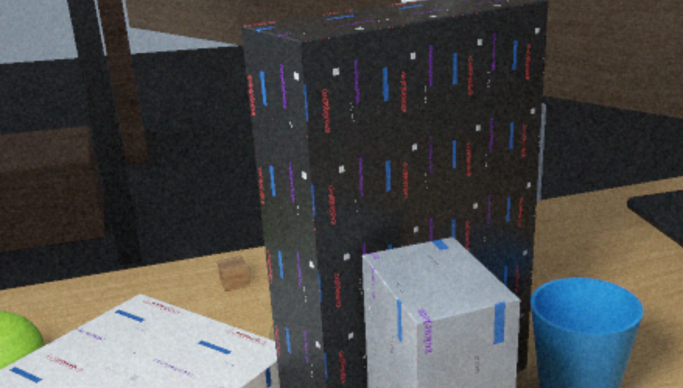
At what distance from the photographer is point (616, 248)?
2.665 ft

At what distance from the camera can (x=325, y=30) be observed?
429 mm

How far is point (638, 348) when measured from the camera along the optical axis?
638mm

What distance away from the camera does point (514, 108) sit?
52.0 centimetres

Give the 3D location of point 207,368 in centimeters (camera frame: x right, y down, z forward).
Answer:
(-9.2, 12.1, 55.3)

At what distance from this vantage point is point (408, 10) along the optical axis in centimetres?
48.3

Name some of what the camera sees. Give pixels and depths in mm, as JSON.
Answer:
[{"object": "cube", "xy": [234, 273], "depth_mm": 772}]

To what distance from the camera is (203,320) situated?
0.613 metres

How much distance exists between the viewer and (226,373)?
0.546 metres

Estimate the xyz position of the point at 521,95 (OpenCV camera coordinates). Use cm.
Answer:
(12.3, -6.7, 52.2)

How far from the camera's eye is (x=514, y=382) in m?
0.428
